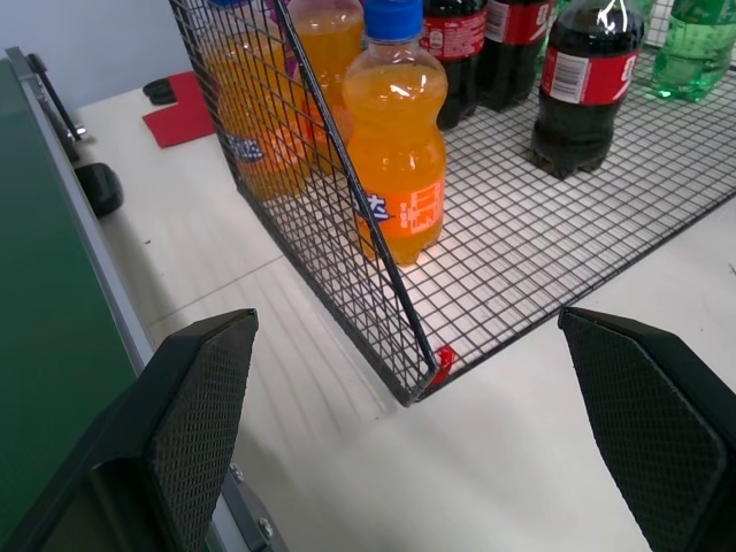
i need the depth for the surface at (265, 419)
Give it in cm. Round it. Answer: 24 centimeters.
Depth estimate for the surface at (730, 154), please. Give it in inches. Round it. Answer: 14 inches.
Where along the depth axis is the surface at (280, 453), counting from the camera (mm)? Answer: 231 millimeters.
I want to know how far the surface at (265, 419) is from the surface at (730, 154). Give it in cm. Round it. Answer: 41 centimeters.
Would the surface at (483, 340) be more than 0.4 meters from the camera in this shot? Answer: Nope.
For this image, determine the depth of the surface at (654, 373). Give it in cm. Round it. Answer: 7 centimeters.
